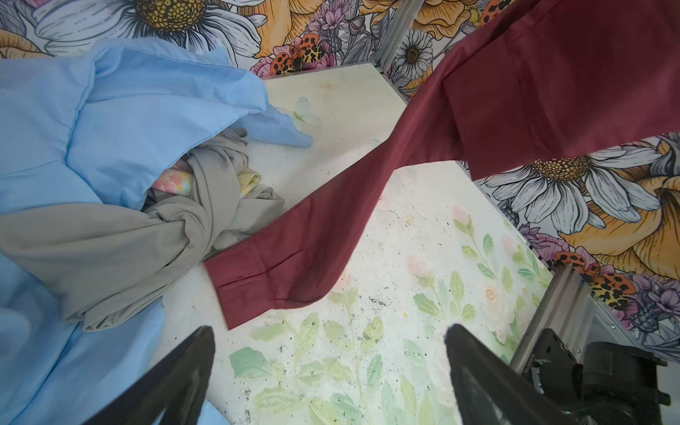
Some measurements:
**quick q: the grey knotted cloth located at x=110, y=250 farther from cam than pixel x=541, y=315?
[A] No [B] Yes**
A

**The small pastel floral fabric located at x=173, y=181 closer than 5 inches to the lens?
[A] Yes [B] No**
B

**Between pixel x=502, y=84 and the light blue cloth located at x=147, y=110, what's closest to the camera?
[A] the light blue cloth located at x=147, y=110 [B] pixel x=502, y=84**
B

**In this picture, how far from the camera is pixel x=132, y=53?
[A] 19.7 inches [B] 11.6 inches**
B

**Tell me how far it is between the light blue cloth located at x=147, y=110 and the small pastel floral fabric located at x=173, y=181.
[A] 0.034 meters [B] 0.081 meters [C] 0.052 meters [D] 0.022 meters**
B

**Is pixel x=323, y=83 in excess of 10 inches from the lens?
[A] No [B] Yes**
B

